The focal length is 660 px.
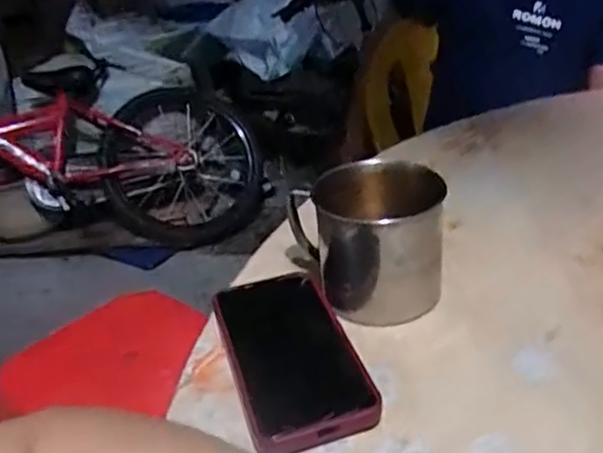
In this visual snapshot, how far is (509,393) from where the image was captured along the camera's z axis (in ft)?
1.333

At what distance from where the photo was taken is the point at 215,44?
217.4cm

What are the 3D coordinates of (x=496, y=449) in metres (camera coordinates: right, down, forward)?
(0.111, 0.128, 0.366)

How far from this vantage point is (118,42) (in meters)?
1.887

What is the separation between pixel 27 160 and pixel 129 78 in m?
0.437

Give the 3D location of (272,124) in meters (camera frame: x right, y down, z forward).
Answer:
(-0.106, -0.386, 2.528)

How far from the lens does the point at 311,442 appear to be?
37.6 centimetres

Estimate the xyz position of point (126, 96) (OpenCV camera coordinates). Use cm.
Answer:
(-54.7, -40.9, 214.7)

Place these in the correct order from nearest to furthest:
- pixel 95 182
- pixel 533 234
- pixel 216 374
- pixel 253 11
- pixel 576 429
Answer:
pixel 576 429
pixel 216 374
pixel 533 234
pixel 95 182
pixel 253 11

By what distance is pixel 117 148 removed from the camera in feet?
6.410

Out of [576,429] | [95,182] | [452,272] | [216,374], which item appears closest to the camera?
[576,429]

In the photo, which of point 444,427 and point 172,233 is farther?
point 172,233

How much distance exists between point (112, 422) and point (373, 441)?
5.81 inches

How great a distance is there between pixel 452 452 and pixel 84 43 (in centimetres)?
179.8

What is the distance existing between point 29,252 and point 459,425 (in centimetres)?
172.7

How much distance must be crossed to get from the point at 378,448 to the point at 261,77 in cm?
211.3

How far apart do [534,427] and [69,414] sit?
0.256 m

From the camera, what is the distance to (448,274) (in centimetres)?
50.4

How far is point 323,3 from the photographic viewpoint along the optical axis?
8.397ft

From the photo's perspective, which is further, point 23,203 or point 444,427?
point 23,203

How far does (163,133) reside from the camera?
6.851 feet

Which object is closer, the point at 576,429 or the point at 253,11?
the point at 576,429

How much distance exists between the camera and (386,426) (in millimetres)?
385
